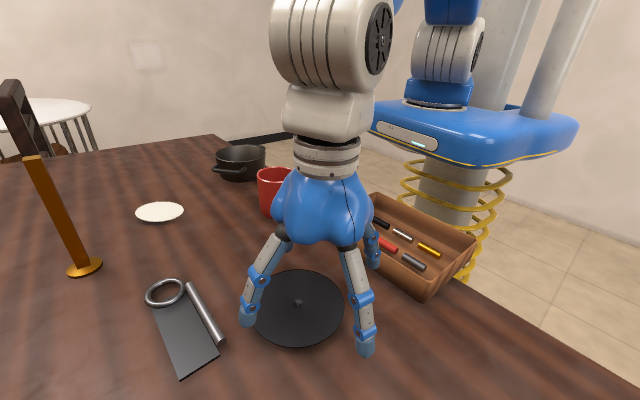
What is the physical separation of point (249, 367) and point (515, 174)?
2.686 meters

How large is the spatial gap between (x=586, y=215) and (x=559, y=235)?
327 mm

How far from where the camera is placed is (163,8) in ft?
7.570

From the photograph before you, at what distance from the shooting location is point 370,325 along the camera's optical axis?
0.249 metres

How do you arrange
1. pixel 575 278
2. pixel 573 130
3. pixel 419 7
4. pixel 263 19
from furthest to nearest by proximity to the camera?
1. pixel 263 19
2. pixel 419 7
3. pixel 575 278
4. pixel 573 130

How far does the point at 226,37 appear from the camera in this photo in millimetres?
2708

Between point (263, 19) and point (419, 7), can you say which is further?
point (263, 19)

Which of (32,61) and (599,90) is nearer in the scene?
(599,90)

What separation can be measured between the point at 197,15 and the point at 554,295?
336.2cm

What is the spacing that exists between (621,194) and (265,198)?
2548 mm

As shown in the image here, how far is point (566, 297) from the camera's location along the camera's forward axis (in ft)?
4.747

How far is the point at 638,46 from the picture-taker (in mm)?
1646

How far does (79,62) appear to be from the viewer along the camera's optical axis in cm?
210.9

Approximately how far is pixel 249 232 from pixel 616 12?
2.556m

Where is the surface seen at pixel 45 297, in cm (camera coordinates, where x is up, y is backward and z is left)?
(-13.2, -37.3, 37.3)

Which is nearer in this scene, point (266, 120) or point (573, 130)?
point (573, 130)

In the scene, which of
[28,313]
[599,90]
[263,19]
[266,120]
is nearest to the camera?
[28,313]

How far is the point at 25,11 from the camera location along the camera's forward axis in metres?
1.846

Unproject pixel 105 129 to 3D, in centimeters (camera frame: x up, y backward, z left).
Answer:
(61.0, -237.4, 185.5)

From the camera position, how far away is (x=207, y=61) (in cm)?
268.2

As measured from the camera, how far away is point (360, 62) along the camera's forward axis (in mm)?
175

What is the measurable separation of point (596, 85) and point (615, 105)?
0.568ft

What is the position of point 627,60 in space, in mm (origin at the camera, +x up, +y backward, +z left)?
(860, -1692, -1896)
